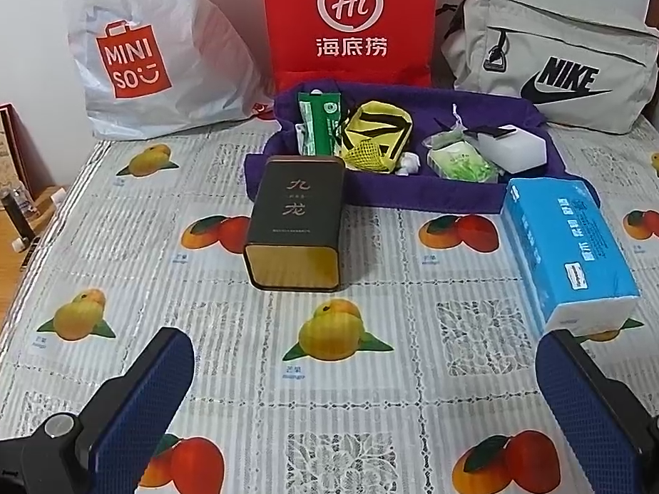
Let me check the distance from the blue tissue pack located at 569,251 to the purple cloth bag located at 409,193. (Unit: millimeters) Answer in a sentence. The straight-line distance between the blue tissue pack located at 569,251 and the purple cloth bag located at 409,193 is 178 mm.
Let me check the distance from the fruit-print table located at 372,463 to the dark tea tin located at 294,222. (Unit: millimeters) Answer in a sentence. The straight-line distance between the fruit-print table located at 372,463 and the dark tea tin located at 294,222 is 203 mm.
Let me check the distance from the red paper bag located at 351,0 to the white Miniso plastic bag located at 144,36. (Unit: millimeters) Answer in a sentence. The straight-line distance between the red paper bag located at 351,0 and the white Miniso plastic bag located at 144,36 is 265 mm.
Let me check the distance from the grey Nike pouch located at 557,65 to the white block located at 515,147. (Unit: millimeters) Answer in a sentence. The straight-line distance between the grey Nike pouch located at 557,65 and the white block located at 515,147 is 189 mm.
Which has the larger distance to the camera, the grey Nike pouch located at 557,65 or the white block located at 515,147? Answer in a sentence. Comparing the grey Nike pouch located at 557,65 with the white block located at 515,147, the object at greater depth is the grey Nike pouch.
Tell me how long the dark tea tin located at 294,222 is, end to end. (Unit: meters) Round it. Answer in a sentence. The longest side of the dark tea tin located at 294,222 is approximately 0.13 m.
